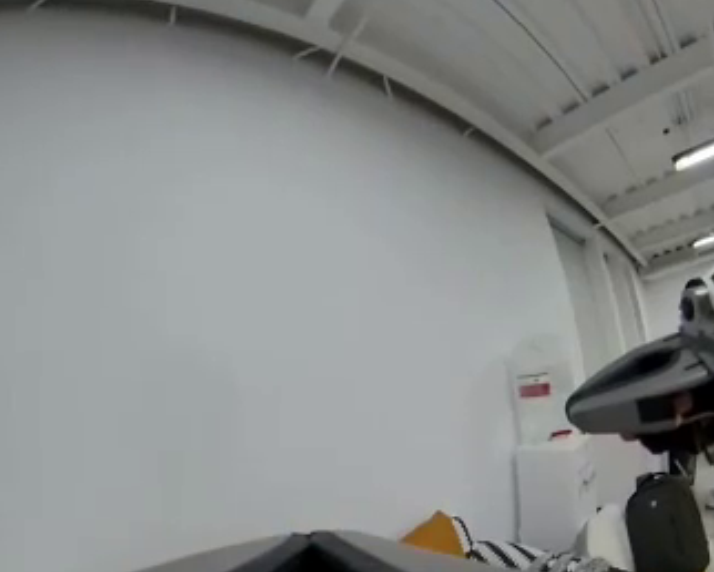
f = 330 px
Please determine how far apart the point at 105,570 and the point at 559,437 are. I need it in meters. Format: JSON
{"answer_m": 1.62}
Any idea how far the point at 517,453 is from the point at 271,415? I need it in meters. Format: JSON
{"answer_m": 1.12}
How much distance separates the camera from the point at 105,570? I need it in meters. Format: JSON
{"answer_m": 0.41}
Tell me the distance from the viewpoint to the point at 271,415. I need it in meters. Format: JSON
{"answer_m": 0.80}
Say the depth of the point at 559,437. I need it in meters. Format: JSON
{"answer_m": 1.23}
